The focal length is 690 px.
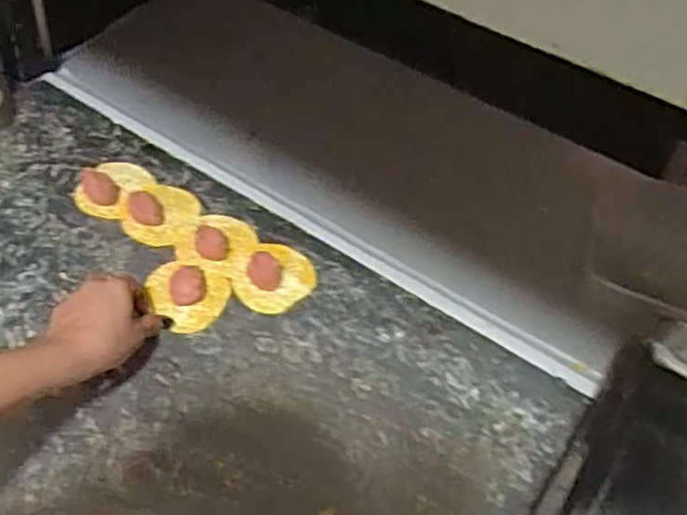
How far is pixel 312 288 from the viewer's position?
678 millimetres

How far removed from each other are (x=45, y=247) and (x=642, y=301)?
1.879 ft

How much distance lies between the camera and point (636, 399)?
2.172 ft

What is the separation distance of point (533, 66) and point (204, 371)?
455 mm

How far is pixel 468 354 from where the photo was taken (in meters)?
0.66

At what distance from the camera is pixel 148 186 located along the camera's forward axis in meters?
0.73

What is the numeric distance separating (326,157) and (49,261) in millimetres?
362

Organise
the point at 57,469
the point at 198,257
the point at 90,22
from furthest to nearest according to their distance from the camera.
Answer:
1. the point at 90,22
2. the point at 198,257
3. the point at 57,469

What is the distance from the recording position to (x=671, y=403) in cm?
65.8

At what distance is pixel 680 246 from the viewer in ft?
2.58

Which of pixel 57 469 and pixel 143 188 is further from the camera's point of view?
pixel 143 188

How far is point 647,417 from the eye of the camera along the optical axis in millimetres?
661

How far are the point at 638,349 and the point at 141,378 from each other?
449 mm

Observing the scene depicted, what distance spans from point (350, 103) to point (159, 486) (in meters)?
0.47

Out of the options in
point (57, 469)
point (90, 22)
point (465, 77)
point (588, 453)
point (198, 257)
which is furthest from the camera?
point (90, 22)

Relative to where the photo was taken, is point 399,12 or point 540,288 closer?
point 399,12

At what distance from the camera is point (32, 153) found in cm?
74.0

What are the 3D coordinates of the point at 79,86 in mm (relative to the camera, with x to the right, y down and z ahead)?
(-324, -210, 830)

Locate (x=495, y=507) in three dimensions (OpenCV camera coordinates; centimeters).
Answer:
(12.0, 20.0, 56.5)

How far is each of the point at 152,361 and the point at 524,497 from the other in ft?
1.09

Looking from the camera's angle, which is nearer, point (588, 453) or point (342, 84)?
point (588, 453)

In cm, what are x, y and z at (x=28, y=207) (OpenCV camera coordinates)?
(-32.6, -5.2, 69.1)

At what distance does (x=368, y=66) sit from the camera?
0.77m
